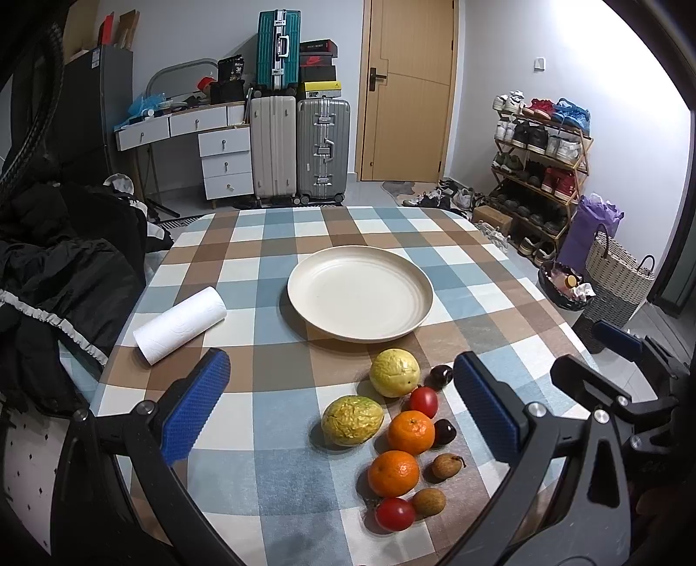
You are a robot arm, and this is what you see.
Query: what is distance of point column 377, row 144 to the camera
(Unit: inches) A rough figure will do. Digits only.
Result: 99
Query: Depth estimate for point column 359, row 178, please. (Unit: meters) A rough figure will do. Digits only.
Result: 2.71
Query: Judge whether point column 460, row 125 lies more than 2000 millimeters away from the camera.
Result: Yes.
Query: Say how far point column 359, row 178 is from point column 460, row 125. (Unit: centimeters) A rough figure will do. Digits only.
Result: 133
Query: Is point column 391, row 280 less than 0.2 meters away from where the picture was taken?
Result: No.
